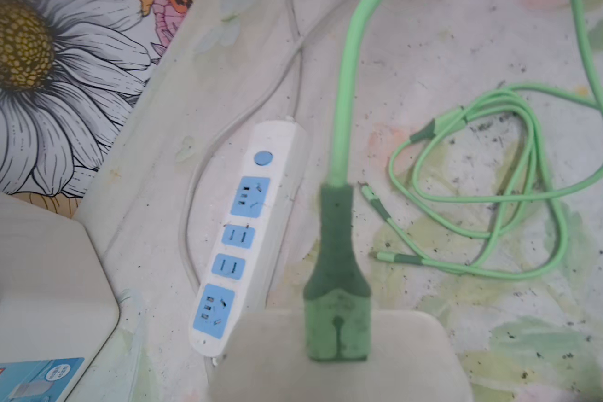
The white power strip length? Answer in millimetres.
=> around 191 mm
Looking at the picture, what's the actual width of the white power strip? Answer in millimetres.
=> around 52 mm
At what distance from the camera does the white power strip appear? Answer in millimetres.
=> around 245 mm
